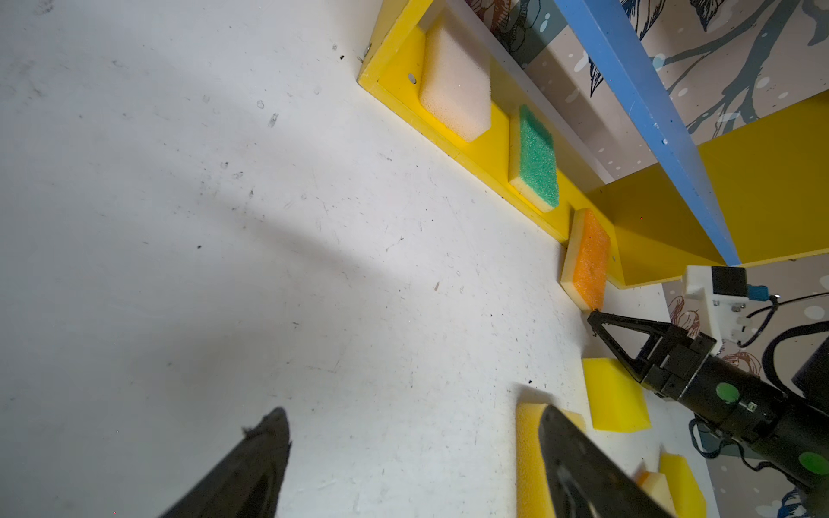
Sideways direction to move the gripper toward the white sponge at (456, 60)?
Right.
In the image, going from the green sponge at (533, 180) to the white sponge at (456, 60), is the direction up or down?
Up.
Which way in the image, up or down, should the robot move the orange sponge at (588, 249) to put it at the yellow sponge at (614, 391)?
Down.
